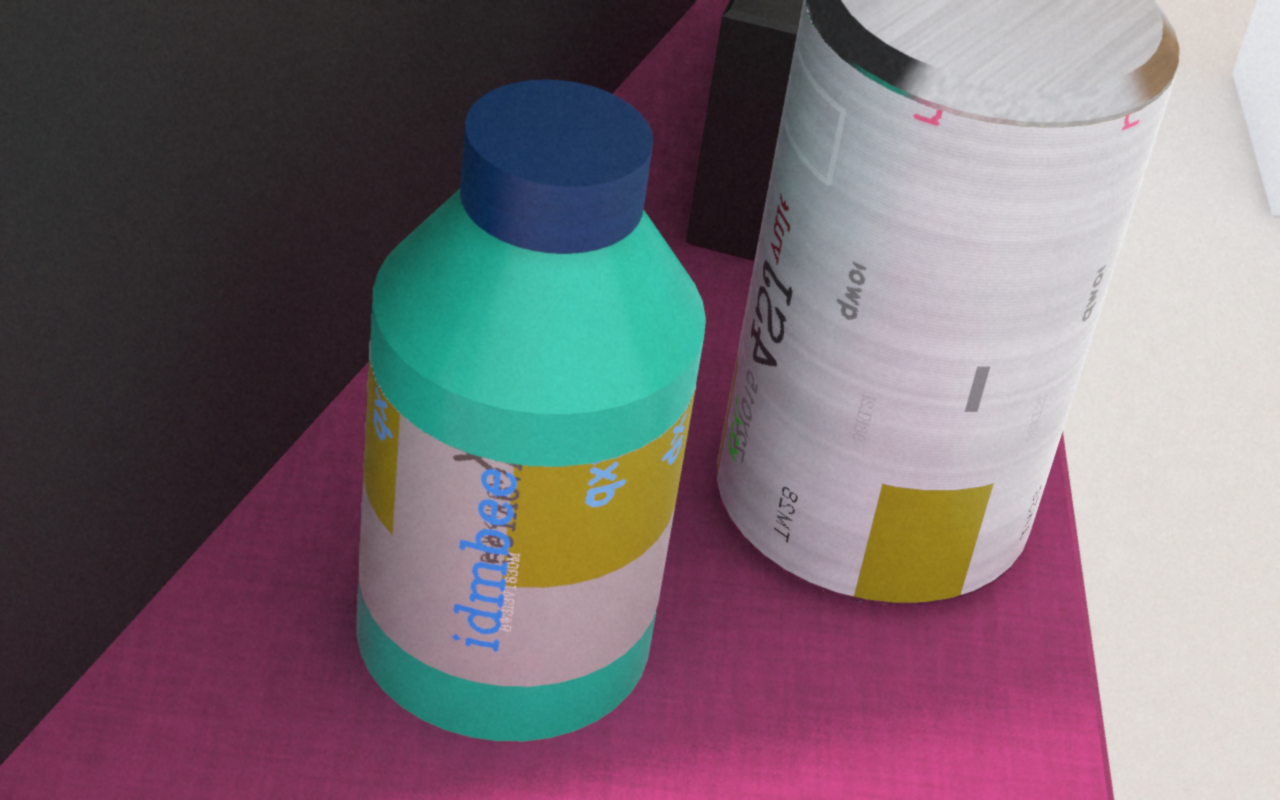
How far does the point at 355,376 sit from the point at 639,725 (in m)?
0.111

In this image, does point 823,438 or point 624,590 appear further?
point 823,438

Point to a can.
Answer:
[932,280]

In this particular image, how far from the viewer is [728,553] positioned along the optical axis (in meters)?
0.452

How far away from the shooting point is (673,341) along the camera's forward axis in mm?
367

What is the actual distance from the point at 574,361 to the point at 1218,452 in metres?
1.577

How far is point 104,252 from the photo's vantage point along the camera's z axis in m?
0.360

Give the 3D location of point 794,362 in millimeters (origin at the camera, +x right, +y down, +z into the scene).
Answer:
(29, -7, 416)

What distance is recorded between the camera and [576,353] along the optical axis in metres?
0.356

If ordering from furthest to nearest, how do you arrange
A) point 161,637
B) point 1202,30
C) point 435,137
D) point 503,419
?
point 1202,30, point 435,137, point 161,637, point 503,419

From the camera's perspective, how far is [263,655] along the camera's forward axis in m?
0.416

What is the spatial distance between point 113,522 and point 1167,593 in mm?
1417

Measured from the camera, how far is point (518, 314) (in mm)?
354

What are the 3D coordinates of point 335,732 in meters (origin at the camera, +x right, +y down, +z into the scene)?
(-0.055, 0.060, 0.404)

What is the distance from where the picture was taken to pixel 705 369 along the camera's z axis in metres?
0.495

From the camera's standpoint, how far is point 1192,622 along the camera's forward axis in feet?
5.565

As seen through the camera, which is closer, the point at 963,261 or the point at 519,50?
the point at 963,261

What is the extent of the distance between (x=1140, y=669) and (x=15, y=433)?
1.394 metres
